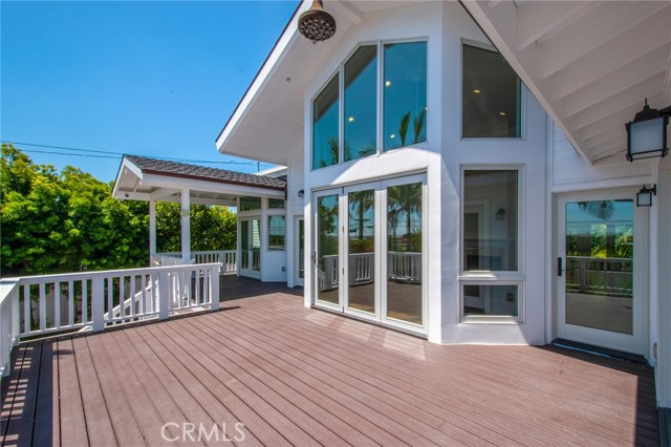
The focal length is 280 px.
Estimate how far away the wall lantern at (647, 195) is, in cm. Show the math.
Opposite edges: (645, 185), (645, 207)
Real size ~ 23.1 cm
Size in pixels = 207 - 185 = 22 px
Depth = focal length * real size / size in pixels = 280 * 23.1 / 22 = 294.0 cm
